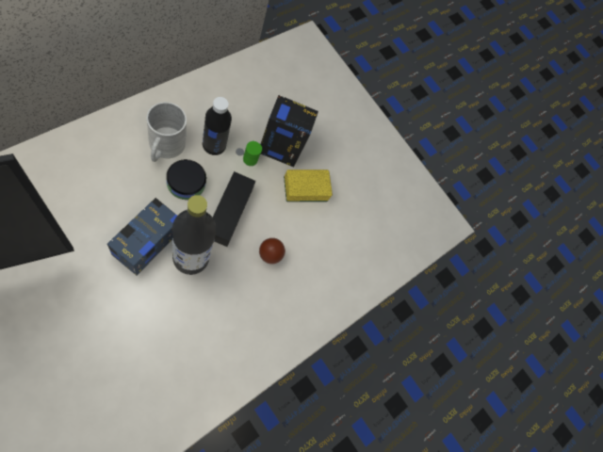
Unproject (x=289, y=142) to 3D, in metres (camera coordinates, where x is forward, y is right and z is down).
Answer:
(1.065, -0.026, -0.182)

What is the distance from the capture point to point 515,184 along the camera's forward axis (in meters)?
2.286

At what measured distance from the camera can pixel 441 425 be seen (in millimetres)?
1819

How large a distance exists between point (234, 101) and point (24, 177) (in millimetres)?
653

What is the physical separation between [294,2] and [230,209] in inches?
65.38

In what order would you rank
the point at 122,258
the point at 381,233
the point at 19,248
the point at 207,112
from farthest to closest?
the point at 381,233
the point at 207,112
the point at 122,258
the point at 19,248

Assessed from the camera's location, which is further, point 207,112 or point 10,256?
point 207,112

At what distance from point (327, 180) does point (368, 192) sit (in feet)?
0.403

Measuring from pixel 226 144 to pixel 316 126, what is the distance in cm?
23.8

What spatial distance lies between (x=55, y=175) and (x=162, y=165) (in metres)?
0.217

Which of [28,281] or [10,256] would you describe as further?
[28,281]

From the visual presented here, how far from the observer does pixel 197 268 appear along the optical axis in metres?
0.978

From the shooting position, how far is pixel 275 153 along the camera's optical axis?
112.2 centimetres

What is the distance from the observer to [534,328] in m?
2.053

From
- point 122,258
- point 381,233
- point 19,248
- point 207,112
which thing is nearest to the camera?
point 19,248

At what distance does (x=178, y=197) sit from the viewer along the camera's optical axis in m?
1.053

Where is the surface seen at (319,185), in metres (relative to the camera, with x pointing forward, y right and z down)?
(1.113, 0.042, -0.091)

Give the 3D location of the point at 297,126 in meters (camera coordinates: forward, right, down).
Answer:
(1.015, -0.009, -0.207)

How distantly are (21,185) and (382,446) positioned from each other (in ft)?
5.083

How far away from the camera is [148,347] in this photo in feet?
3.111

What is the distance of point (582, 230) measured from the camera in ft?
7.514

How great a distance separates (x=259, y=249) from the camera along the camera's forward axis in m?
1.034

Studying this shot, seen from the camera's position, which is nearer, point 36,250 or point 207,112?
point 36,250
